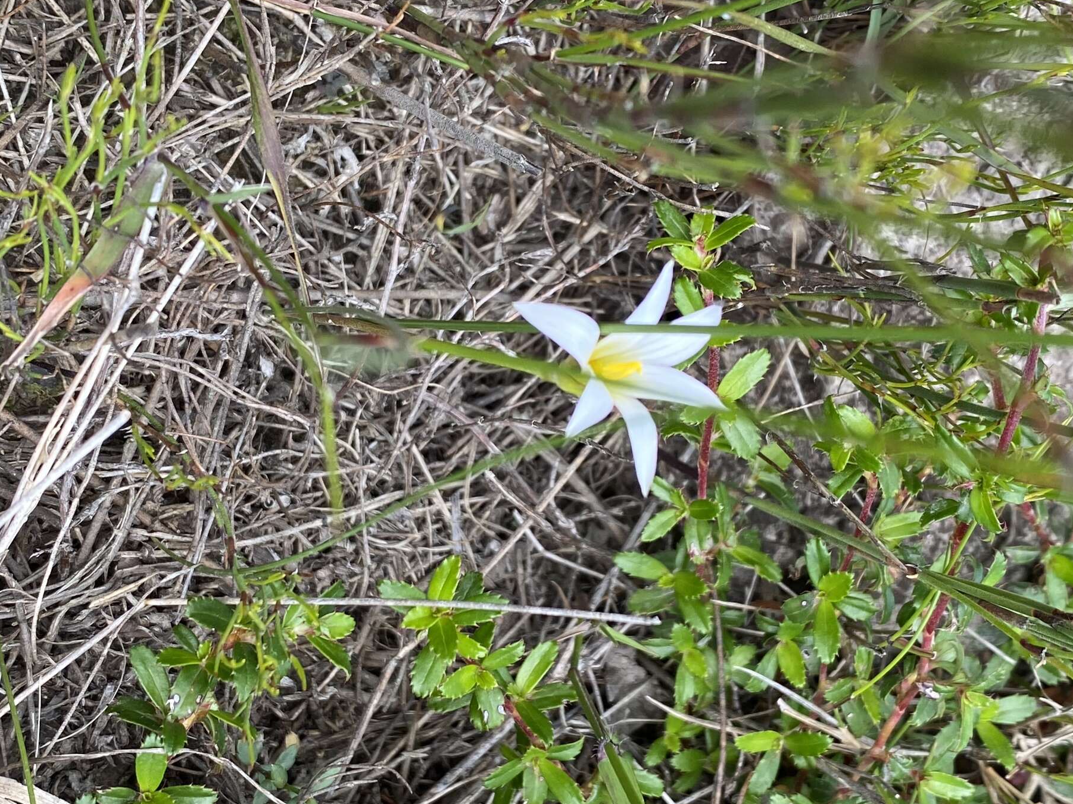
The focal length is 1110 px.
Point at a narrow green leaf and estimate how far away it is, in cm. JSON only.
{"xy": [150, 676], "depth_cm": 20.6}
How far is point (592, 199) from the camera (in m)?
0.247
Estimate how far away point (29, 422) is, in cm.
21.0
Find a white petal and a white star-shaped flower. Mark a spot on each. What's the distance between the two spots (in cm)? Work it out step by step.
White petal: pixel (664, 342), depth: about 16.4 cm
White star-shaped flower: pixel (629, 365), depth: about 16.4 cm
Offset across the image: about 0.6 cm
Depth offset = 16.4 - 16.4 = 0.0 cm
Distance = sqrt(offset across the image^2 + depth offset^2) = sqrt(0.6^2 + 0.0^2) = 0.6 cm
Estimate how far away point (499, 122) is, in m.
0.239
